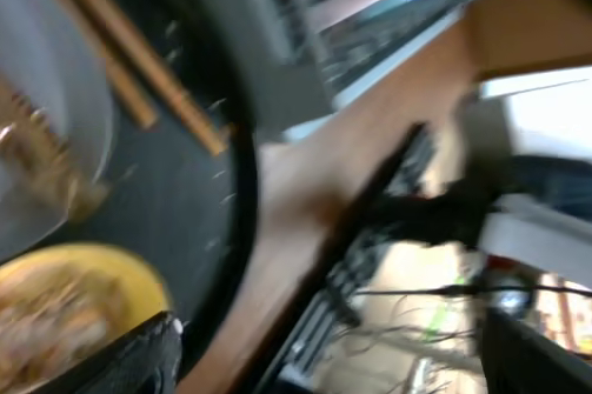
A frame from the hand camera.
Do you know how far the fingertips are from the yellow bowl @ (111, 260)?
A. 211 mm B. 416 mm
A. 211 mm
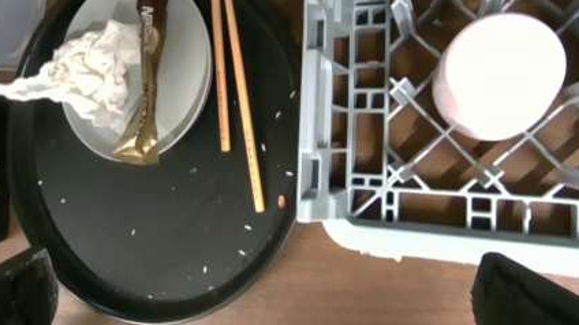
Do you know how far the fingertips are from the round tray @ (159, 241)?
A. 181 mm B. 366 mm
B. 366 mm
